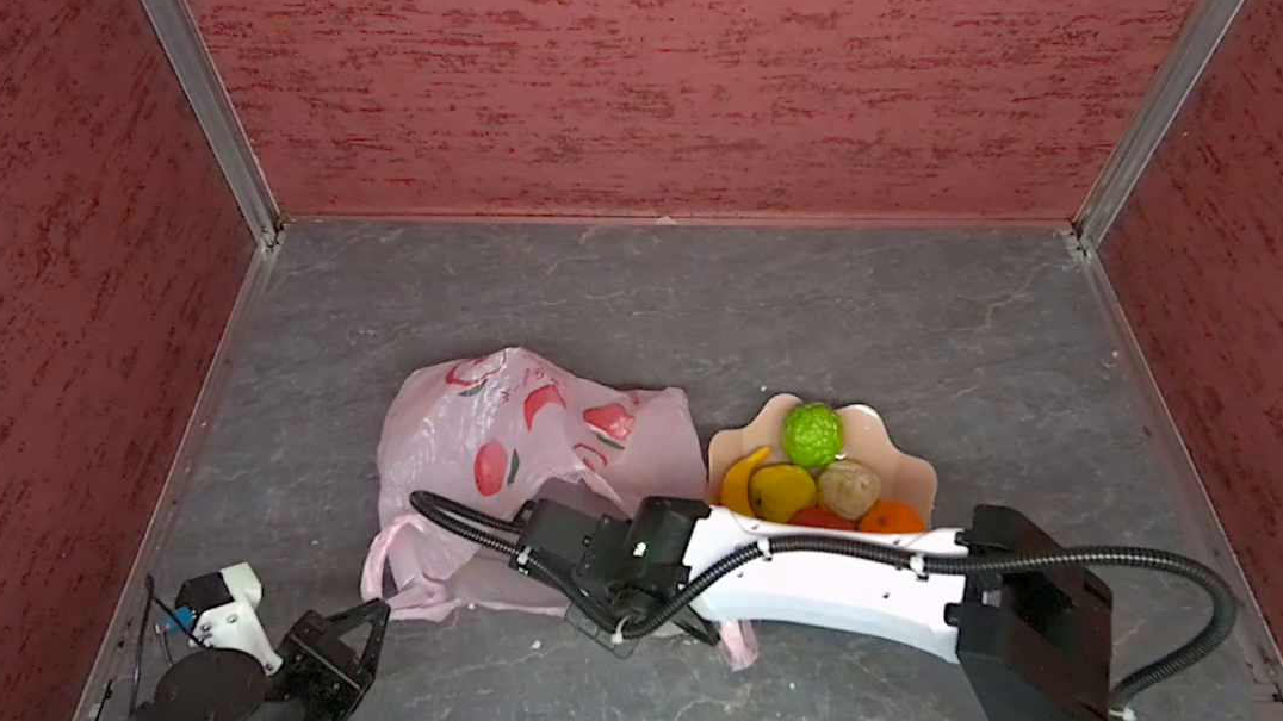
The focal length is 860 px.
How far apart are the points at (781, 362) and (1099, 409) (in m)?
0.388
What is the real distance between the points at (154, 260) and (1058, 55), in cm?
110.5
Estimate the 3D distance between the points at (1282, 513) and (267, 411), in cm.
113.7
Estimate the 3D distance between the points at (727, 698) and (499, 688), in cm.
22.2
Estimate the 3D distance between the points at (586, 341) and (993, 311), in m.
0.541
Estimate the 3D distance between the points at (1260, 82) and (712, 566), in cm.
85.0
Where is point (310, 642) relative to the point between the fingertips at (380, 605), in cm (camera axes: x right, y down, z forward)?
-1.4, -1.3, -10.8
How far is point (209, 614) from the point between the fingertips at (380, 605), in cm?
13.0
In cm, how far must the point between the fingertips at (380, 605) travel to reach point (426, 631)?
20.8
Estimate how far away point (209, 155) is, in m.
1.137
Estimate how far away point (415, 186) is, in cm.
122.6
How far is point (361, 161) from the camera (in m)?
1.191
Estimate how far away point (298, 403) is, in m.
1.046
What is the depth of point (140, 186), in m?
0.970
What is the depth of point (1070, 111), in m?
1.132
